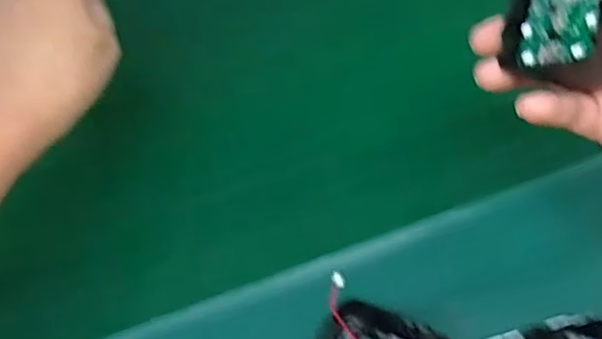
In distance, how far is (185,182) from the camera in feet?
1.593

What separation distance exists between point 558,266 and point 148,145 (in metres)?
0.289

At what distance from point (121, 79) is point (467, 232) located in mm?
261

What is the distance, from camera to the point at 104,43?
35.7 centimetres

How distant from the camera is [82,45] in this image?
0.345 metres

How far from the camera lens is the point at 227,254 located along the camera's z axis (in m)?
0.488

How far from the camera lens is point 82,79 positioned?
0.343 meters

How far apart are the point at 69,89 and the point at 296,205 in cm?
22.5

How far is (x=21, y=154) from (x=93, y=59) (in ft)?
0.205

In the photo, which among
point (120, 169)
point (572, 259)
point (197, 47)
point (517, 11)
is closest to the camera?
point (517, 11)

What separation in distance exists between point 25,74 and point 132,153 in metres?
0.147

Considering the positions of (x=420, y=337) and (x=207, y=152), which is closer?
(x=420, y=337)

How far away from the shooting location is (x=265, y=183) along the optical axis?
0.516 meters

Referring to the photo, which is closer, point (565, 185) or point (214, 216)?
point (565, 185)

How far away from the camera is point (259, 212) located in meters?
0.507

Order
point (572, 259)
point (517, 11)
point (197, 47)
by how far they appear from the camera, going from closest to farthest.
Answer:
point (517, 11), point (572, 259), point (197, 47)

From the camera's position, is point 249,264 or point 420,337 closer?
point 420,337

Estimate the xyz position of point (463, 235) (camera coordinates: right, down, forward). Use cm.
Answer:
(10.4, 4.2, 41.3)

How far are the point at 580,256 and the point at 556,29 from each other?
0.639 ft

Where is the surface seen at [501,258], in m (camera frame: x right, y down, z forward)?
(0.127, 0.057, 0.406)

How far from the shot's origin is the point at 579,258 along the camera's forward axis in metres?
0.390

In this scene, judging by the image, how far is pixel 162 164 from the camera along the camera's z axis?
0.481 meters

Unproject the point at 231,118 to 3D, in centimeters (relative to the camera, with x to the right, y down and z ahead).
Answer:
(-5.1, -3.9, 51.5)
